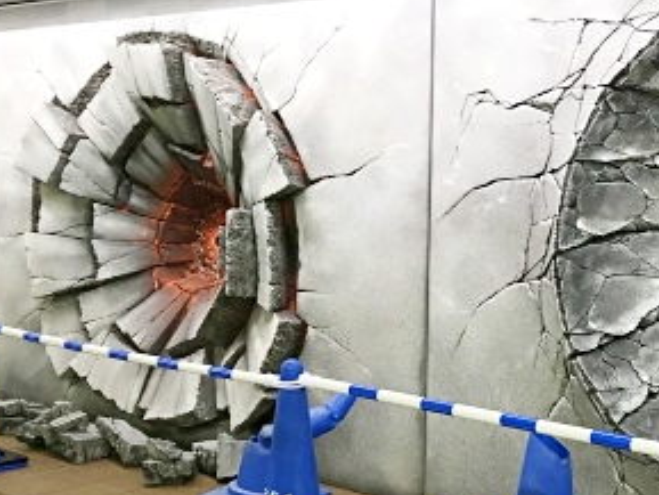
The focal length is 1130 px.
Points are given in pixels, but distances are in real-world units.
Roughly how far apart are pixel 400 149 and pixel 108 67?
220 cm

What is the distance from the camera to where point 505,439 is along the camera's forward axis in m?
4.96

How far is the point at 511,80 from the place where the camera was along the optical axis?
4867mm

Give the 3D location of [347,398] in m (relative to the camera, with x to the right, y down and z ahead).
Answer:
(0.09, 0.71, 5.27)

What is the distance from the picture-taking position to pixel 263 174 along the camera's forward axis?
5.74 meters

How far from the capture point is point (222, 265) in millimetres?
6049

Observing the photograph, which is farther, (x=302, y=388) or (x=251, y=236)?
(x=251, y=236)

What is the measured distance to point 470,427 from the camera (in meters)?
5.12

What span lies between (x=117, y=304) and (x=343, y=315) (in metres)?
1.83

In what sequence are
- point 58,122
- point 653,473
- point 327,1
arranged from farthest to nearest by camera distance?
point 58,122 → point 327,1 → point 653,473

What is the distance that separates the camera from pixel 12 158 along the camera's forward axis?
758cm

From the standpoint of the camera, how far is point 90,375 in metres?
6.85

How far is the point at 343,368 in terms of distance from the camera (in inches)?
220

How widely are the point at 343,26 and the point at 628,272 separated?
1888 millimetres

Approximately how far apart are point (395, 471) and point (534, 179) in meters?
1.63

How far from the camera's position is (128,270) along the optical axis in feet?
22.3

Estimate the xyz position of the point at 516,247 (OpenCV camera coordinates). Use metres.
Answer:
(0.81, 0.00, 4.86)

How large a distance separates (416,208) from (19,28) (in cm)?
384

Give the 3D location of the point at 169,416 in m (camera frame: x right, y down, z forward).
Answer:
(-0.89, 0.94, 6.30)

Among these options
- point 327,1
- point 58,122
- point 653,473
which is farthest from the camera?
point 58,122

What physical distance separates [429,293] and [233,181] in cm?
138

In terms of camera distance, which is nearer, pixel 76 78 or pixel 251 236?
pixel 251 236

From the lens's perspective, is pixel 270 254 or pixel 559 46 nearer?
pixel 559 46
